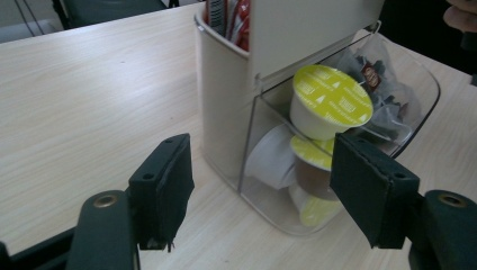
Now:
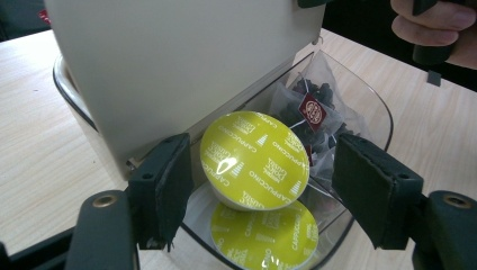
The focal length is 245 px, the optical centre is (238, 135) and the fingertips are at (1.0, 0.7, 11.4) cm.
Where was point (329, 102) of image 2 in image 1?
[382, 75]
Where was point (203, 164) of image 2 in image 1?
[296, 92]
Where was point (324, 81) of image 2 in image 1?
[378, 59]
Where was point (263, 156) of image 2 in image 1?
[338, 94]
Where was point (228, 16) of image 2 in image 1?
out of view
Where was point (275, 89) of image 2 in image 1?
[339, 58]
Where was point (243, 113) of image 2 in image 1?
[320, 66]
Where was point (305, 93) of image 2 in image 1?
[363, 64]
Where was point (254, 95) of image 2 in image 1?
[325, 57]
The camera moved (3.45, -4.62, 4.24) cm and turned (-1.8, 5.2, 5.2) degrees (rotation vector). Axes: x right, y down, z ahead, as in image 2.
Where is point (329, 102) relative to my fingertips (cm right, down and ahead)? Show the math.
Same point in image 1: (382, 75)
Lens distortion: small
With the camera's turn undone = (382, 75) rotated by (1.8, -5.2, -5.2) degrees = (349, 58)
Disparity in y = 58 - 102 = -44 px
Pixels from centre = 58 - 135 = -77 px
Depth = (focal length * move down - pixels from centre * move ahead) / disparity = (245 * (-4.62) - (-77) * 4.24) / (-44) = (-1131.9 - (-326.48)) / (-44) = -805.42 / (-44) = 18.3 cm
Right of the camera = (x - centre x) * depth / focal length = (329 - 238) * 18.3 / 245 = 6.8 cm
Down from the camera = (y - centre y) * depth / focal length = (102 - 135) * 18.3 / 245 = -2.5 cm
Offset = (right, down, depth) - fingertips = (6.8, -2.5, 18.3) - (1.0, 0.7, 11.4) = (5.8, -3.2, 6.9) cm
Between the fingers? no
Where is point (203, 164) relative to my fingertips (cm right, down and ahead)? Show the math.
Same point in image 1: (296, 92)
Lens distortion: small
With the camera's turn undone = (296, 92) rotated by (1.8, -5.2, -5.2) degrees = (269, 81)
Disparity in y = 81 - 164 = -83 px
Pixels from centre = 81 - 135 = -54 px
Depth = (focal length * move down - pixels from centre * move ahead) / disparity = (245 * (-4.62) - (-54) * 4.24) / (-83) = (-1131.9 - (-228.96)) / (-83) = -902.94 / (-83) = 10.9 cm
Right of the camera = (x - centre x) * depth / focal length = (203 - 238) * 10.9 / 245 = -1.6 cm
Down from the camera = (y - centre y) * depth / focal length = (164 - 135) * 10.9 / 245 = 1.3 cm
Offset = (right, down, depth) - fingertips = (-1.6, 1.3, 10.9) - (1.0, 0.7, 11.4) = (-2.6, 0.6, -0.5) cm
Between the fingers? maybe
